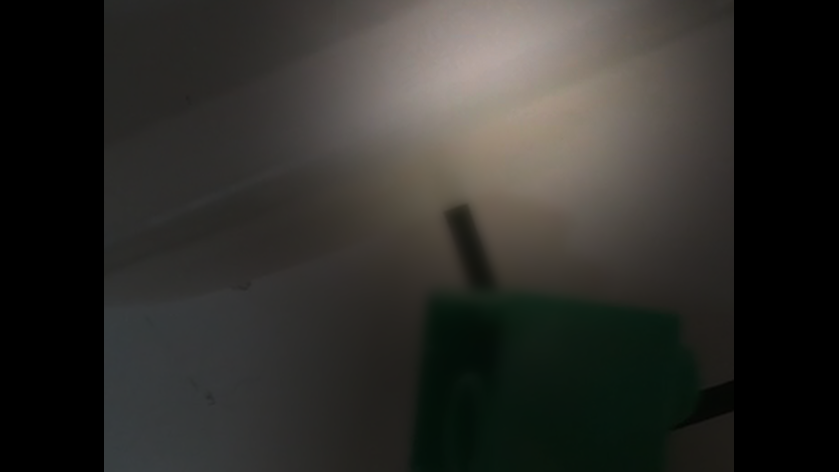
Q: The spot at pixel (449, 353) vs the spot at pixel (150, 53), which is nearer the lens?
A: the spot at pixel (449, 353)
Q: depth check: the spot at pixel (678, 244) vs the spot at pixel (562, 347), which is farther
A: the spot at pixel (678, 244)
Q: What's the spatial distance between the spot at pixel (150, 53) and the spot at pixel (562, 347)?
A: around 8.5 cm
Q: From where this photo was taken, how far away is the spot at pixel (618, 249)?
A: around 9.9 cm
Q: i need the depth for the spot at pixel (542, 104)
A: around 10.3 cm
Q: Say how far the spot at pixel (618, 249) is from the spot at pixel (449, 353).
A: around 3.0 cm
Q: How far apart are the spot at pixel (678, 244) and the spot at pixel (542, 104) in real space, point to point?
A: around 2.8 cm
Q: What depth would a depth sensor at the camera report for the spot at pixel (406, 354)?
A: around 10.7 cm
